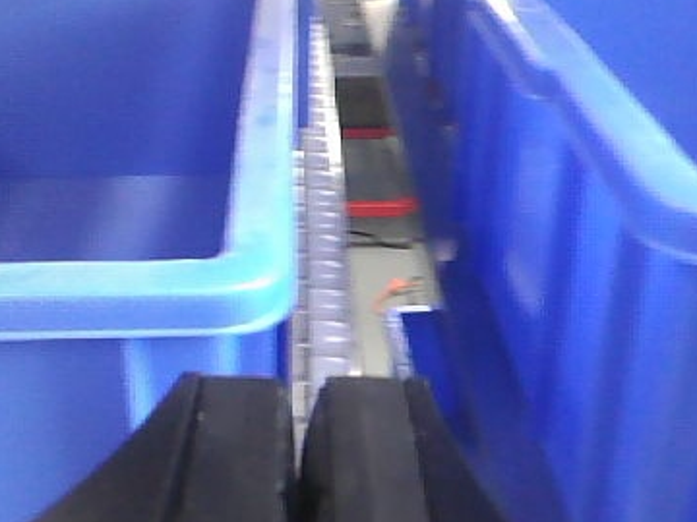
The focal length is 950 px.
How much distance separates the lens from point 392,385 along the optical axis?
0.362ft

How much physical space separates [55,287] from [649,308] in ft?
0.55

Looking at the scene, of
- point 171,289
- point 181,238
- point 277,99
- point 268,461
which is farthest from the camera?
point 181,238

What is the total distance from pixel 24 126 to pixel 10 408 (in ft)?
1.45

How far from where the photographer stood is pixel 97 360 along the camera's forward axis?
254 millimetres

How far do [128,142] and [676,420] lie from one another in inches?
18.88

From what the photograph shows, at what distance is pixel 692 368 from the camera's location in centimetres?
27.9

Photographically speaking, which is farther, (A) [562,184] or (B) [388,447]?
(A) [562,184]

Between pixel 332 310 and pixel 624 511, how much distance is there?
0.22 meters

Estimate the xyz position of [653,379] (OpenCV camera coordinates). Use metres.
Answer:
(0.088, 0.034, 0.287)

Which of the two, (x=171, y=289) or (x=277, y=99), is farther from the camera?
(x=277, y=99)

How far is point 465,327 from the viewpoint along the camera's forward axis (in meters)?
0.51

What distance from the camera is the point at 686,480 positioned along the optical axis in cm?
30.3

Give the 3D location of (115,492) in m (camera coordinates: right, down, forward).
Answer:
(-0.021, 0.021, 0.085)

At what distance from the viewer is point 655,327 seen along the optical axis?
282 mm

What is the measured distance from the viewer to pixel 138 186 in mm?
675

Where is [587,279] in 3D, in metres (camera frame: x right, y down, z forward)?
(0.082, 0.006, 0.338)

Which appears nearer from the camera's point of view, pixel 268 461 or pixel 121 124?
pixel 268 461

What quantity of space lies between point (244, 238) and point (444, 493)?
17.7 centimetres

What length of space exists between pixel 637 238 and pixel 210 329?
0.13 meters

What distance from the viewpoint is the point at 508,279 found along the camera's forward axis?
1.560 ft

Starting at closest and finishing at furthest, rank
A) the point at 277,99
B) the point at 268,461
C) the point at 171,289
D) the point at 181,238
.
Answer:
1. the point at 268,461
2. the point at 171,289
3. the point at 277,99
4. the point at 181,238

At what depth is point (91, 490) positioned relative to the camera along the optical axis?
0.281ft
